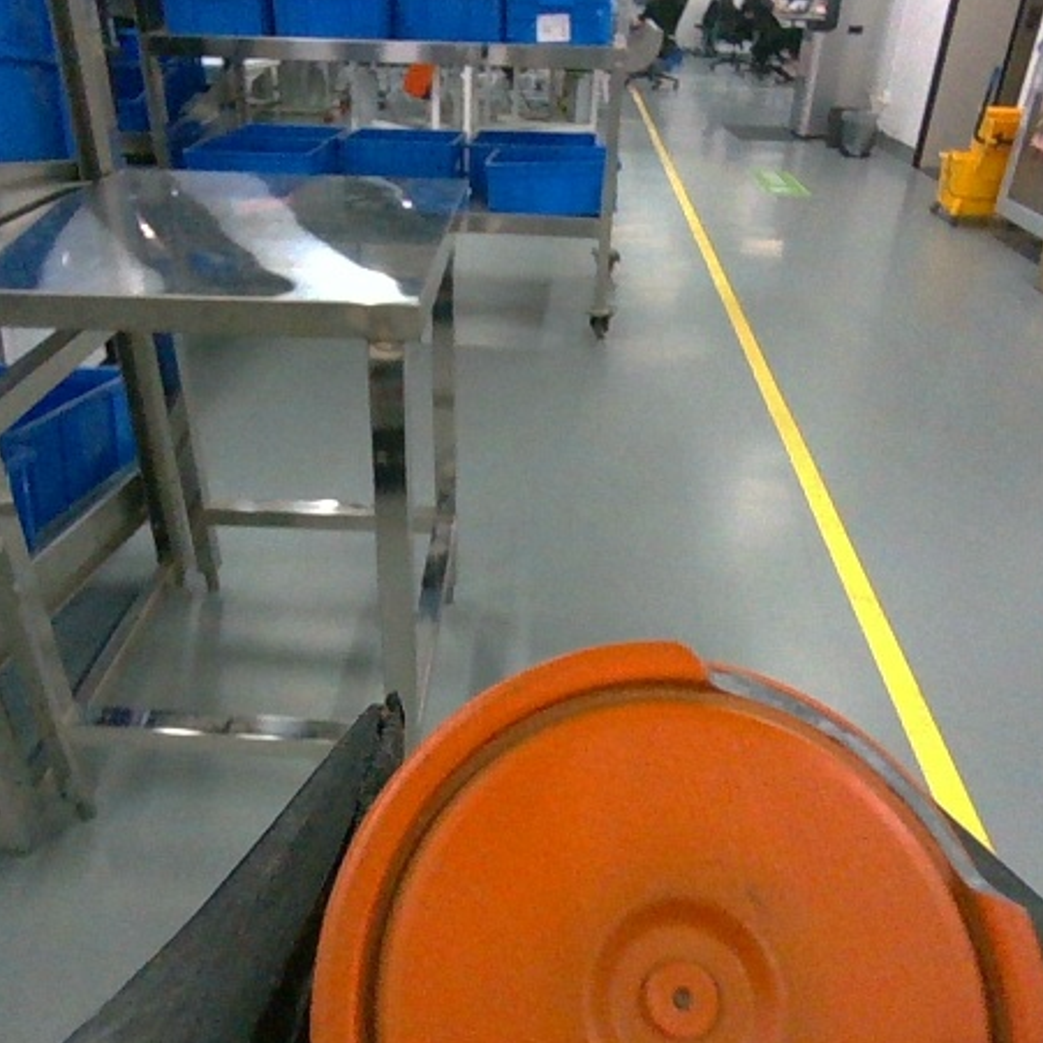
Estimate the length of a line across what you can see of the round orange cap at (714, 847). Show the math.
True size ≈ 4.4 cm
Opposite edges: (350, 847), (958, 847)
Size in the image = 958 − 350 = 608 px
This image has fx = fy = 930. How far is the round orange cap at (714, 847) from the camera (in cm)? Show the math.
Distance from the camera = focal length × true size / size in the image = 930 × 4.4 / 608 = 6.7 cm
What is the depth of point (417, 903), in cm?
6.8
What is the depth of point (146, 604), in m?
1.667
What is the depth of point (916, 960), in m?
0.063
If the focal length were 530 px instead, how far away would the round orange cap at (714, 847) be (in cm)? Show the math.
Distance from the camera = focal length × true size / size in the image = 530 × 4.4 / 608 = 3.8 cm
